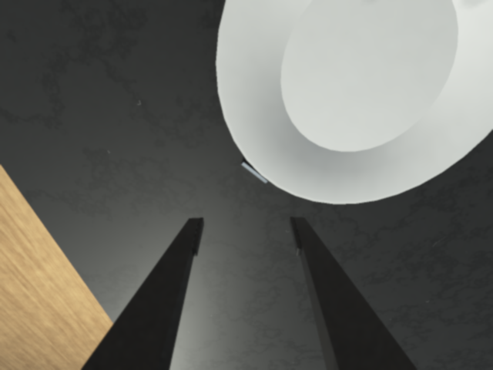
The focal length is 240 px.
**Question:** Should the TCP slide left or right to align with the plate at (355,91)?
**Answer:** right

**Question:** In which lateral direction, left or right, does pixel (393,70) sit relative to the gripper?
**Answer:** right

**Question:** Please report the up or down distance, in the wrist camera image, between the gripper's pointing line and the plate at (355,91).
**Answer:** up by 6.4 cm

